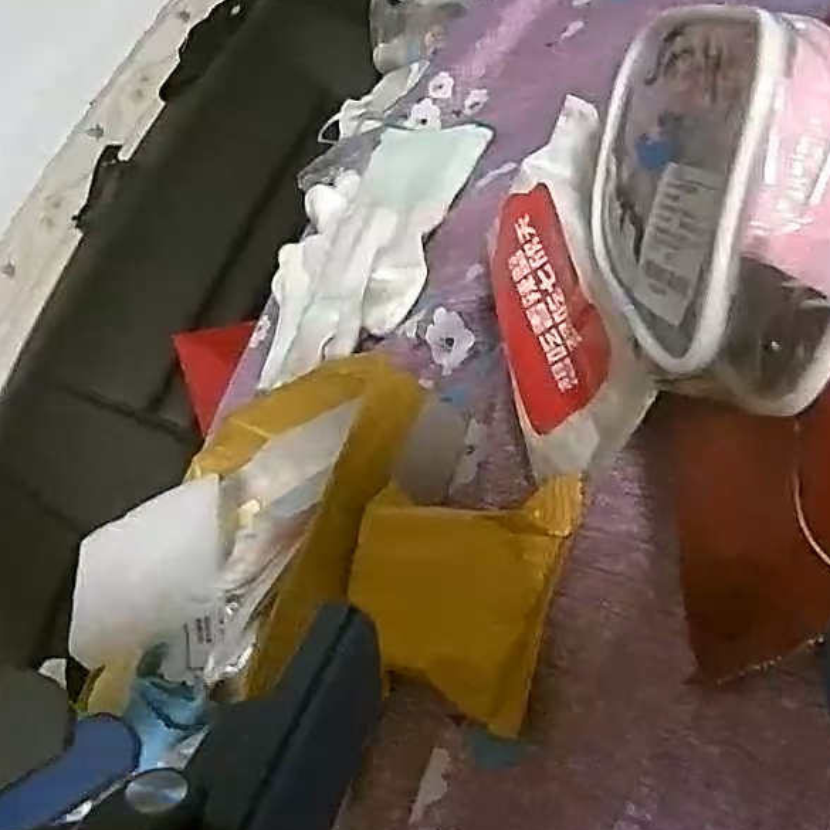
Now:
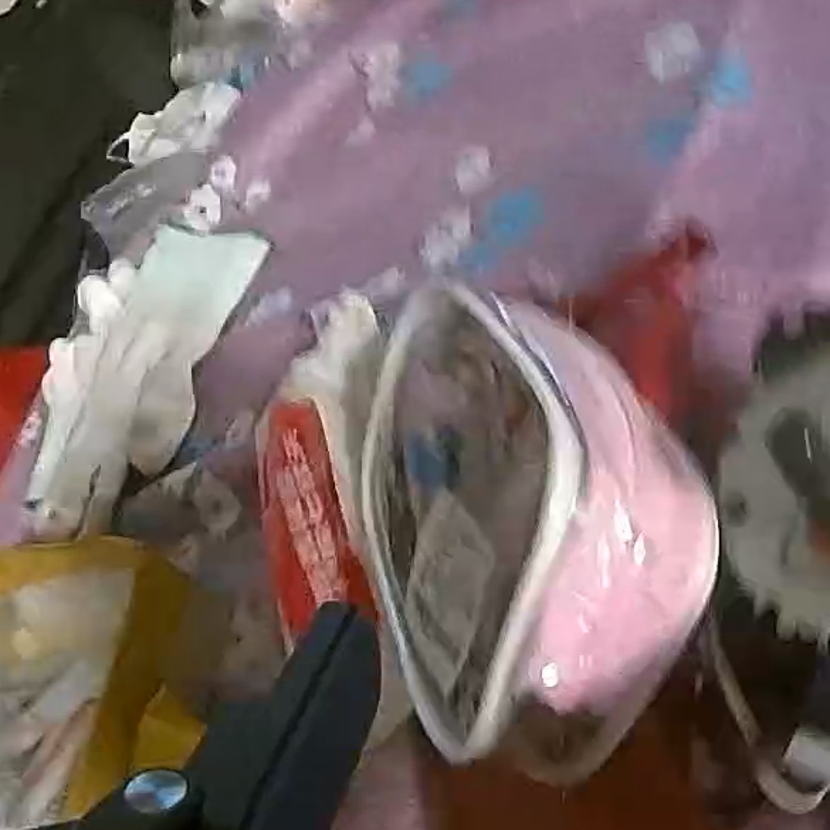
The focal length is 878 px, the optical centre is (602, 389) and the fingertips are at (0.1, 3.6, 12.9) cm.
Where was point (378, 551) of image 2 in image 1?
[606, 263]
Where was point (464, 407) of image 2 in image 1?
[683, 91]
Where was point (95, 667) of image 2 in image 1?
[320, 478]
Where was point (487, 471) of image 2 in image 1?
[706, 123]
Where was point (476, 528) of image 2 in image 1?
[698, 172]
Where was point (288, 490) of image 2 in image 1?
[521, 269]
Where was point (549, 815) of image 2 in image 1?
[781, 462]
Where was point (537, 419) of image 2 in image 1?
[744, 39]
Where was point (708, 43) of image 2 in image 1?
out of view
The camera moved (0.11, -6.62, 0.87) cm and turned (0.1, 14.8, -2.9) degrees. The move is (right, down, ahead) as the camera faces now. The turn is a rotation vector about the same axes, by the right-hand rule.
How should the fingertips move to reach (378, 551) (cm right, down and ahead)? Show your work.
In image 1: (606, 263)
Lens distortion: small
Without the rotation = (606, 263) rotated by (-0.1, -14.8, 2.9) degrees = (381, 255)
Disparity in y = 255 - 551 = -296 px
Pixels from centre = 255 - 389 = -134 px
Depth = (focal length × move down - pixels from centre × move ahead) / disparity = (878 × (-6.62) - (-134) × 0.87) / (-296) = (-5812.36 - (-116.58)) / (-296) = -5695.78 / (-296) = 19.2 cm
Right of the camera ≈ -5.1 cm
Down from the camera ≈ 3.7 cm
Offset = (right, down, depth) - fingertips = (-5.1, 3.7, 19.2) - (0.1, 3.6, 12.9) = (-5.2, 0.1, 6.3) cm
Would closing now pinch that exact spot? no
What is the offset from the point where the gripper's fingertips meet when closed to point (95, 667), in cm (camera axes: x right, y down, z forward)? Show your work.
In image 1: (320, 478)
Lens distortion: too large to triangulate
Depth by eye ≈ 24.0 cm
Right of the camera ≈ -16.4 cm
Down from the camera ≈ 9.0 cm
Offset = (right, down, depth) - fingertips = (-16.4, 9.0, 24.0) - (0.1, 3.6, 12.9) = (-16.5, 5.4, 11.1) cm
Would closing now pinch that exact spot? no
